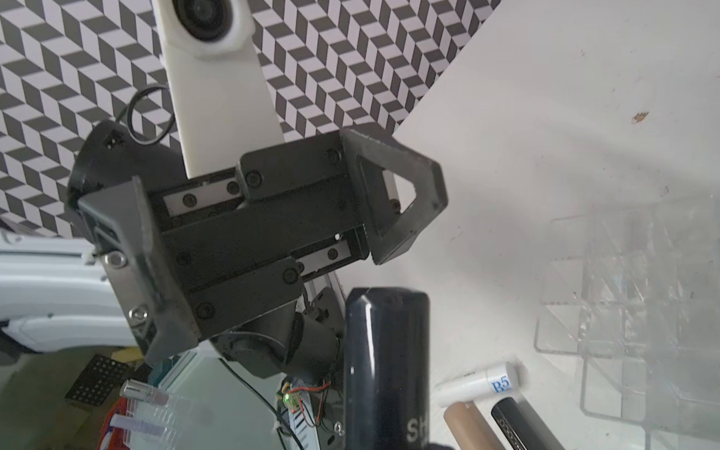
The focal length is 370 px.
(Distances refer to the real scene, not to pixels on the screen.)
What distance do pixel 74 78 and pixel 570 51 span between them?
1.906ft

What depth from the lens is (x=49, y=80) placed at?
0.473 m

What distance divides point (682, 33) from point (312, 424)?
467 millimetres

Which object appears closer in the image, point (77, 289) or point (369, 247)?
point (369, 247)

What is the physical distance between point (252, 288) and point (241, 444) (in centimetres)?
37.5

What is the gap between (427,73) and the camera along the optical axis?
23.70 inches

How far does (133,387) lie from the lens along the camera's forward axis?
57.0cm

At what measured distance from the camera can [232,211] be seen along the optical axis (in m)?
0.164

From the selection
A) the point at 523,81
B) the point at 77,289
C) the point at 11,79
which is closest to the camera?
the point at 77,289

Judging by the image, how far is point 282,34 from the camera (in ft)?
1.715

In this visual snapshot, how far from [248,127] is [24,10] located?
0.445 meters

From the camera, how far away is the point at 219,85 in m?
0.176

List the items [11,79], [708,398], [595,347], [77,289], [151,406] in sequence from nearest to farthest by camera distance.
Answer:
[708,398] → [595,347] → [77,289] → [11,79] → [151,406]

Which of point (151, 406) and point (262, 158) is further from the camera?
point (151, 406)

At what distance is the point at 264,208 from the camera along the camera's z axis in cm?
16.8

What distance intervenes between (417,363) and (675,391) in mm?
213

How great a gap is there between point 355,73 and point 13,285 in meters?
0.464

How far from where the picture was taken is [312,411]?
1.229 feet

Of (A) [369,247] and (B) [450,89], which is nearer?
(A) [369,247]

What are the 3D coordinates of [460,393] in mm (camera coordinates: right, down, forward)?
(79, 123, 279)

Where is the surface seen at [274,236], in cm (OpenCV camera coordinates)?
(-3.8, 0.6, 16.8)

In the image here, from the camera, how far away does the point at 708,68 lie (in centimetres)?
28.2

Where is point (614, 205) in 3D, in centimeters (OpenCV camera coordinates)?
(19.3, -1.3, 27.7)
